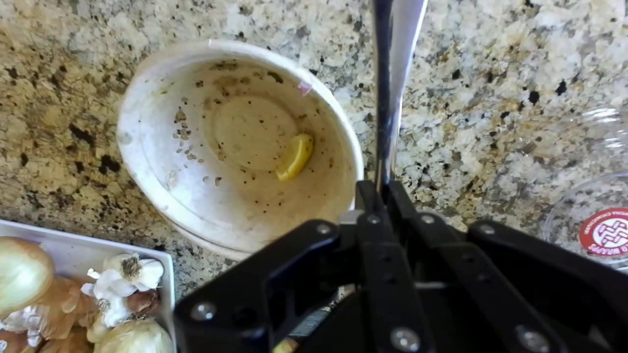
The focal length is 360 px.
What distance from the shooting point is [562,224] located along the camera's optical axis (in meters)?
0.365

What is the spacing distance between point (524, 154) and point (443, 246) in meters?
0.286

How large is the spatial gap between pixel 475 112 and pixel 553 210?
0.133 m

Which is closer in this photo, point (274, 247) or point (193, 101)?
point (274, 247)

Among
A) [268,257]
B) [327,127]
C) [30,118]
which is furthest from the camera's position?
[30,118]

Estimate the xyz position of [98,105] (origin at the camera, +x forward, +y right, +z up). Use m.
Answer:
(0.376, -0.228, 0.075)

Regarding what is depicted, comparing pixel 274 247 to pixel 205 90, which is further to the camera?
pixel 205 90

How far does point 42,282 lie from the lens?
1.378 feet

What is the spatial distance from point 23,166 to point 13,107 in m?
0.073

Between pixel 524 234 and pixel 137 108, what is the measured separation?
0.281 m

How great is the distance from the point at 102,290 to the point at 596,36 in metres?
0.557

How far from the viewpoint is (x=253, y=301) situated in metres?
0.089

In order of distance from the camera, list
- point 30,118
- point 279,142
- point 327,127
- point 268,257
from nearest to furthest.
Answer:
point 268,257, point 327,127, point 279,142, point 30,118

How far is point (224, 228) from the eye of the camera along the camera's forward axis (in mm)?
363

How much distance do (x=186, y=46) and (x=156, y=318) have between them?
380 millimetres

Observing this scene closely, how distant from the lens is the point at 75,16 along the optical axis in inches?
13.38

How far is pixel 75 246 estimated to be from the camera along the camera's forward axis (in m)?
0.451

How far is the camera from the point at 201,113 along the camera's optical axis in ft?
1.122

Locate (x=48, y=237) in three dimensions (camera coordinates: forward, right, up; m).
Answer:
(0.439, -0.326, -0.073)

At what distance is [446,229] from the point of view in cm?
12.3

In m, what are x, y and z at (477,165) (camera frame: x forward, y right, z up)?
(0.351, 0.156, 0.011)

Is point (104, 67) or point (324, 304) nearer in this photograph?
point (324, 304)

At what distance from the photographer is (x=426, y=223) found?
0.127 metres
